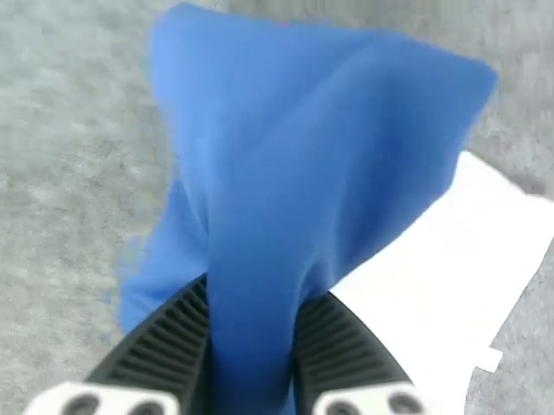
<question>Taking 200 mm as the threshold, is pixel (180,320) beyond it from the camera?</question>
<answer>No.</answer>
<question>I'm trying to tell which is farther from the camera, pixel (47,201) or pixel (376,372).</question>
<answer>Pixel (47,201).</answer>
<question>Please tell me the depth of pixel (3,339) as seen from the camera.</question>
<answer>239 mm.</answer>
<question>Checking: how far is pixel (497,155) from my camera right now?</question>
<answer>255 mm.</answer>
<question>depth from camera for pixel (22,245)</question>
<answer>237 mm.</answer>
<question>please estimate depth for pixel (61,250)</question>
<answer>238 mm.</answer>
